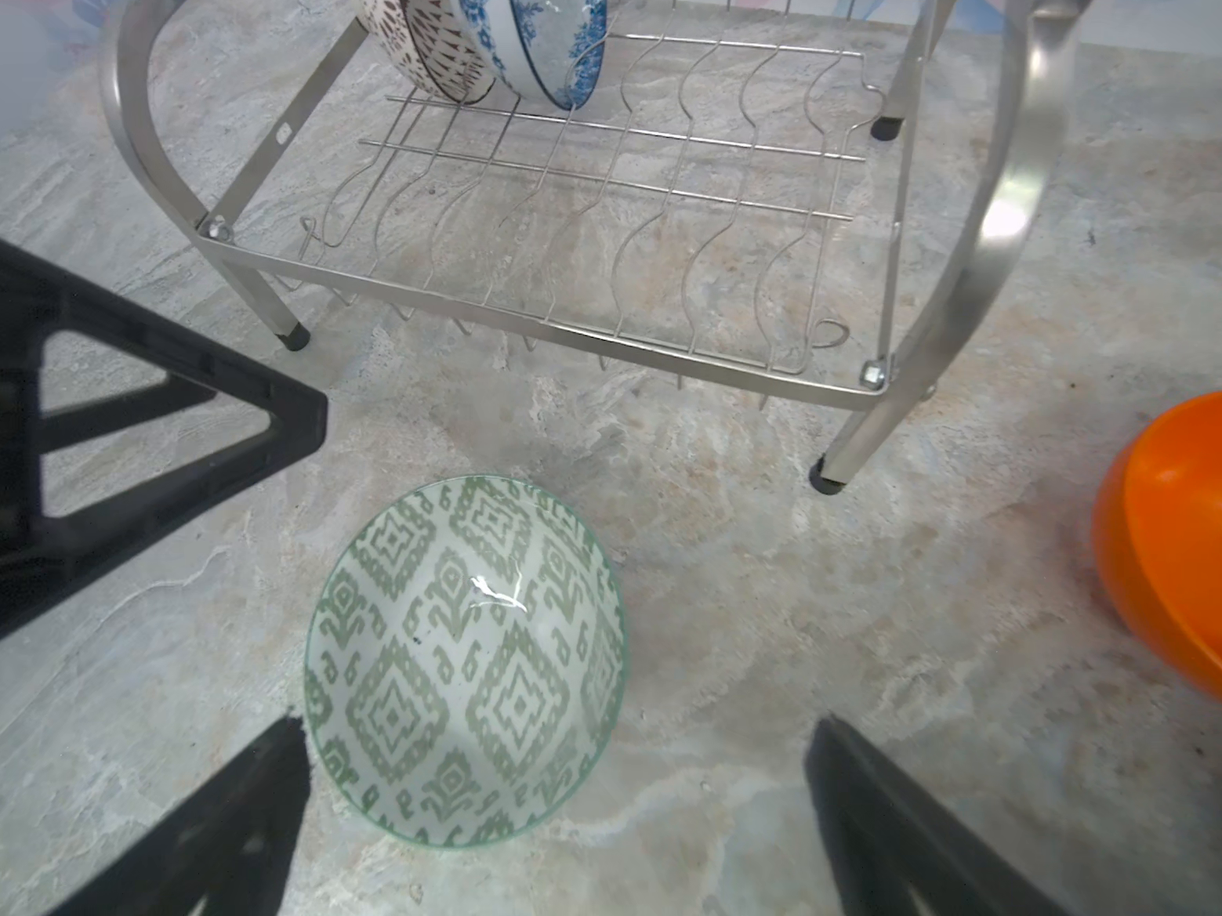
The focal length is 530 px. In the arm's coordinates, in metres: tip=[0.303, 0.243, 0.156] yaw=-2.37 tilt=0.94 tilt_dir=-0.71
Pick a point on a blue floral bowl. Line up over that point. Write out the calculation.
Blue floral bowl: at (555, 33)
Going straight down, the gripper lands at: (608, 740)
Gap right in the image: about -0.017 m
Gap up in the image: about 0.354 m
Image right, in the arm's axes = (cos(yaw), sin(yaw)) = (cos(-2.37), sin(-2.37)) = (-0.717, -0.697)
Image up, in the arm's axes = (-sin(yaw), cos(yaw)) = (0.697, -0.717)
Move = gap right * image right + gap up * image up = -0.017 * (-0.717, -0.697) + 0.354 * (0.697, -0.717) = (0.259, -0.242) m
Goal = tip + move = (0.303, 0.243) + (0.259, -0.242) = (0.562, 0.001) m
Length of the move = sqrt(0.259^2 + (-0.242)^2) = 0.354 m
Lined up before the move (within 0.02 m)? 0.354 >= 0.02, so no
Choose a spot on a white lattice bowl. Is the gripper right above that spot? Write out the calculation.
White lattice bowl: at (466, 667)
Going straight down, the gripper lands at: (608, 740)
Gap right in the image: about -0.063 m
Gap up in the image: about 0.027 m
Image right, in the arm's axes = (cos(yaw), sin(yaw)) = (cos(-2.37), sin(-2.37)) = (-0.717, -0.697)
Image up, in the arm's axes = (-sin(yaw), cos(yaw)) = (0.697, -0.717)
Move = gap right * image right + gap up * image up = -0.063 * (-0.717, -0.697) + 0.027 * (0.697, -0.717) = (0.064, 0.025) m
Goal = tip + move = (0.303, 0.243) + (0.064, 0.025) = (0.367, 0.268) m
Length of the move = sqrt(0.064^2 + 0.025^2) = 0.069 m
Lined up (within 0.02 m)? 0.069 >= 0.02, so no
